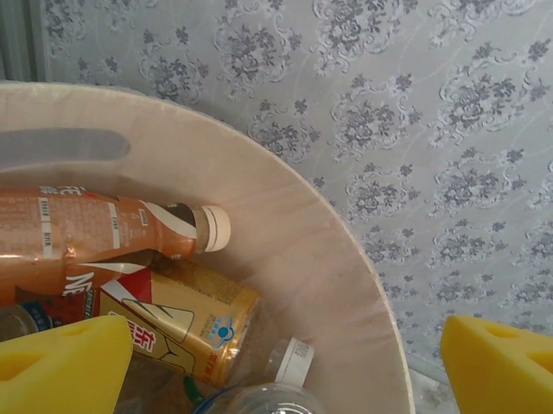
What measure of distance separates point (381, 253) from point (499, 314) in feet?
0.605

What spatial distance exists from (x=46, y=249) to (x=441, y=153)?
0.297 meters

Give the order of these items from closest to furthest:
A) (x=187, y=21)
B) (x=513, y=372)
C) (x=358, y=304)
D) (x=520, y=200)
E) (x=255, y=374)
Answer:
(x=513, y=372) → (x=358, y=304) → (x=255, y=374) → (x=187, y=21) → (x=520, y=200)

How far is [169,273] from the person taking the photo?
22.0 cm

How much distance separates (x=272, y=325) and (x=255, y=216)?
76mm

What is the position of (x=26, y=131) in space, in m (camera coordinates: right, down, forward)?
(-0.131, -0.039, 0.173)

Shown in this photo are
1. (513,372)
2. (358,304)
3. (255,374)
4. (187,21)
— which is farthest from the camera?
(187,21)

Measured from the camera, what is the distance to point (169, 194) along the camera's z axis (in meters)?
0.234

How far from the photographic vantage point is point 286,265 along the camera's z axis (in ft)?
0.741

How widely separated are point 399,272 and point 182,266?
0.973ft

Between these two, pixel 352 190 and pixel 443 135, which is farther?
pixel 352 190

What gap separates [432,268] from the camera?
16.00 inches

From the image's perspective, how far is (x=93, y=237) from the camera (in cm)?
17.2

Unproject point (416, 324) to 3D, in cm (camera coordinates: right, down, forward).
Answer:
(20.1, 17.4, 50.0)

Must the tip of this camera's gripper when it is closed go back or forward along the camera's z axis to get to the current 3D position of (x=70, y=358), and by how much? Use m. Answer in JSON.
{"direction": "back", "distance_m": 0.024}

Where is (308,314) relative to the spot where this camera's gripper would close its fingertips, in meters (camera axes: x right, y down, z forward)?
(0.017, 0.033, 0.122)

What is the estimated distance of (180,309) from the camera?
0.206 meters

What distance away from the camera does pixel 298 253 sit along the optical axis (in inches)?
8.58

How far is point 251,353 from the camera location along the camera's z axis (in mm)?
214

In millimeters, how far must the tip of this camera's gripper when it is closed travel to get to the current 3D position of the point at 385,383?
100

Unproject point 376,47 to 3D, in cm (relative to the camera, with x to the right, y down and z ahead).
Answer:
(7.2, -12.0, 25.2)

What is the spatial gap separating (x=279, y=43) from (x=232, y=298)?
19.8 centimetres

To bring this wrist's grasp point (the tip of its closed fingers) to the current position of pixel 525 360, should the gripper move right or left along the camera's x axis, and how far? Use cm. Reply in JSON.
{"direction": "right", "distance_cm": 4.6}

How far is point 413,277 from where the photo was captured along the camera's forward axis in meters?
0.427

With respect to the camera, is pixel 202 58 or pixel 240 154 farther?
pixel 202 58

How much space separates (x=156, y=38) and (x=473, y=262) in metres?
0.398

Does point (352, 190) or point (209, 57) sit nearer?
point (209, 57)
